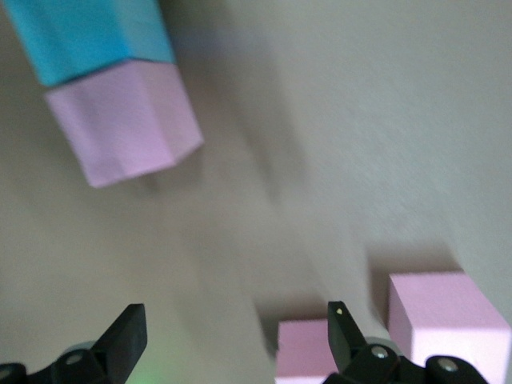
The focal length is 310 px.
The lateral shift required before the jaws line up with the pink block seen at 125,116 is 6.4 cm left.
The gripper is lined up with the pink matte foam cube seen at 305,358 once it moves 4.9 cm right and 7.8 cm down.
The lateral move that lines the hand up with the light blue block seen at 72,38 is 8.8 cm left.
The axial distance from the jaws to the pink block seen at 125,116 is 2.3 cm.
The forward distance from the fingertips along the approach axis to the light blue block seen at 72,38 is 1.7 cm.
Along where the gripper points, the separation between its tips and the pink matte foam cube seen at 305,358 is 6.9 cm.
